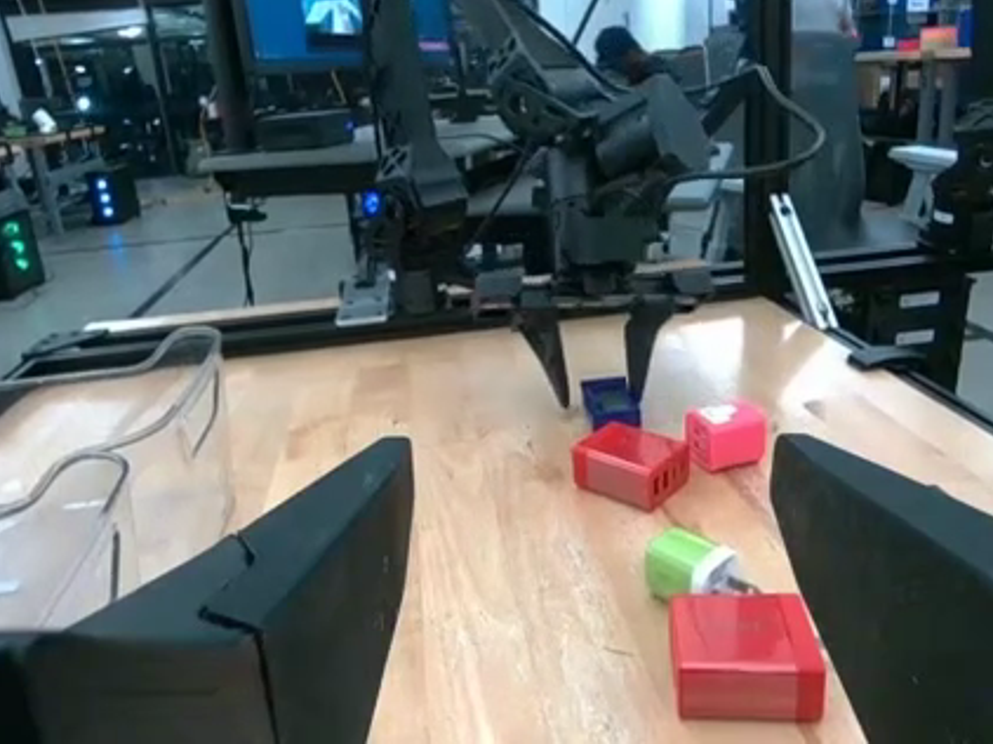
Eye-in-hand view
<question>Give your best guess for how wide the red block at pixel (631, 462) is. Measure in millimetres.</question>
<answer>66 millimetres</answer>
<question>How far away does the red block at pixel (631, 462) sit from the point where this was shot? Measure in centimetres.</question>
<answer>43.9 centimetres</answer>
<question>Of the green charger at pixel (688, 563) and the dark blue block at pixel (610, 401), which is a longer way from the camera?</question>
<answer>The dark blue block</answer>
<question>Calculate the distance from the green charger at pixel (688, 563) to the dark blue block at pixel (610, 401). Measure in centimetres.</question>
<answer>21.2 centimetres</answer>
